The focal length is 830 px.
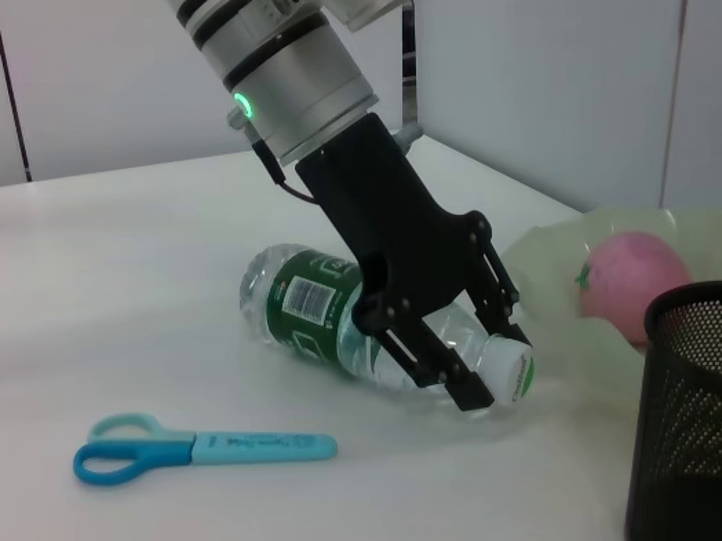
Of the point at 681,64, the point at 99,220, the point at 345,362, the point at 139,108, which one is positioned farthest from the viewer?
the point at 139,108

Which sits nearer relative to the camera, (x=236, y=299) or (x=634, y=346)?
(x=634, y=346)

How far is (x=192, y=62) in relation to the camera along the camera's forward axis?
84.3 cm

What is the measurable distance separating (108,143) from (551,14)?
1.475 feet

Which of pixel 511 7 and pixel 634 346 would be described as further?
pixel 511 7

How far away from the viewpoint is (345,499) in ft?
1.251

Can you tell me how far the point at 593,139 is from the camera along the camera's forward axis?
2.194 feet

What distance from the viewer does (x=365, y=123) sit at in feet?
1.156

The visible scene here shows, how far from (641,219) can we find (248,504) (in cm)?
30.7

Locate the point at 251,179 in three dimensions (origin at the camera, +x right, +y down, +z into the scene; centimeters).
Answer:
(-10.5, -8.8, 80.6)

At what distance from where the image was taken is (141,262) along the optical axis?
0.632m

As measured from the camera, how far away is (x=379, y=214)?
35.6 cm

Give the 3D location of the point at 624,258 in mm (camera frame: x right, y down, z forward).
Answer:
(152, -7, 477)

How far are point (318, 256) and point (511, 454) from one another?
0.507 feet

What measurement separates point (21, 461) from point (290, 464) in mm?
131

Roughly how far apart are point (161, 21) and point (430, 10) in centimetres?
27.0

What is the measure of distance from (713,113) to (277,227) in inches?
13.40

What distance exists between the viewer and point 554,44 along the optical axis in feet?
2.256

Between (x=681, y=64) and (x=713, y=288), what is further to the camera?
(x=681, y=64)

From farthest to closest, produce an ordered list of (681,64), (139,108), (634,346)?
1. (139,108)
2. (681,64)
3. (634,346)

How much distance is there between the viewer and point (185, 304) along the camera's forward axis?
22.32 inches

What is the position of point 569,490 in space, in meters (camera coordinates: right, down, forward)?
(0.095, 0.101, 0.381)

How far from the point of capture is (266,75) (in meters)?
0.342
